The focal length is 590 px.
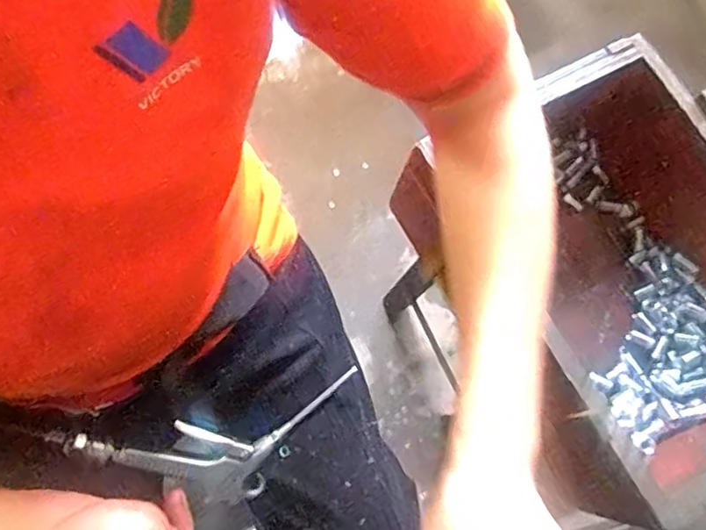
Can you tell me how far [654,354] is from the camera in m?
0.626

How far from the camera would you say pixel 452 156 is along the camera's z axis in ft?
1.123

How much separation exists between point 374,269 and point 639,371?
0.521m

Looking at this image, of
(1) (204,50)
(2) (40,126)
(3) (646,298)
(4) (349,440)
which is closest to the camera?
(2) (40,126)

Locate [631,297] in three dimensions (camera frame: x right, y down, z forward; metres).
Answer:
(0.294, 0.034, 0.650)

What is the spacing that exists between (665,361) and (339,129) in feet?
2.232

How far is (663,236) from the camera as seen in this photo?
0.647m

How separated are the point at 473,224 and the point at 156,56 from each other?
0.192m

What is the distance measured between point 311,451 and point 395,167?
2.215 feet

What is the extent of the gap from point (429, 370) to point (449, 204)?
695 millimetres

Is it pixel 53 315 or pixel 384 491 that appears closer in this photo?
pixel 53 315

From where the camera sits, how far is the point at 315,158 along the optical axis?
1.092m

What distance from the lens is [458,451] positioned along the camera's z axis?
331mm

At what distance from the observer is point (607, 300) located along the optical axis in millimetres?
653

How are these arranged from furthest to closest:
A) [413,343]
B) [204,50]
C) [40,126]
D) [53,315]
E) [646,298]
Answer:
1. [413,343]
2. [646,298]
3. [53,315]
4. [204,50]
5. [40,126]

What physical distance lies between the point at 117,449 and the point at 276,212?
0.798 feet

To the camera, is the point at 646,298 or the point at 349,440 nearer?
the point at 349,440

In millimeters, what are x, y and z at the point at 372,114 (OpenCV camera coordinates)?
(34, -275, 1091)

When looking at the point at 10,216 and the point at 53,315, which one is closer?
the point at 10,216

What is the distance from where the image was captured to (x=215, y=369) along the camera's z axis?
50.7cm

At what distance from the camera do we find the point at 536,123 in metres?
0.343

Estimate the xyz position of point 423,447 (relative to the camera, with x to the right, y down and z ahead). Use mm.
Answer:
(111, 292, 960)

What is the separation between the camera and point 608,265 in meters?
0.664
